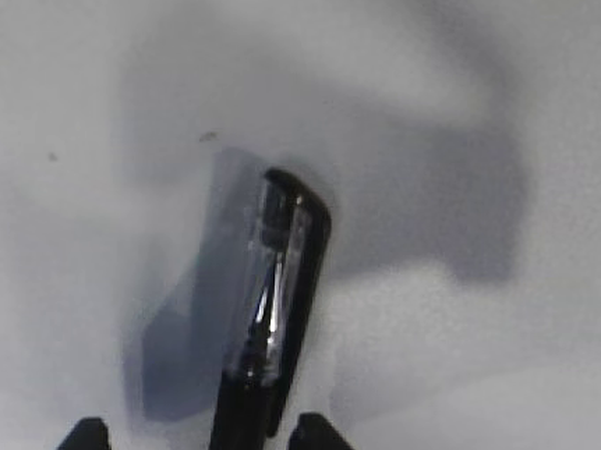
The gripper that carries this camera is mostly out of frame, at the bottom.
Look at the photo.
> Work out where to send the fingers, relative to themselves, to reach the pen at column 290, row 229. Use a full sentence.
Getting the fingertips onto the pen requires moving 1.6 cm right, 3.7 cm up and 0.5 cm forward.
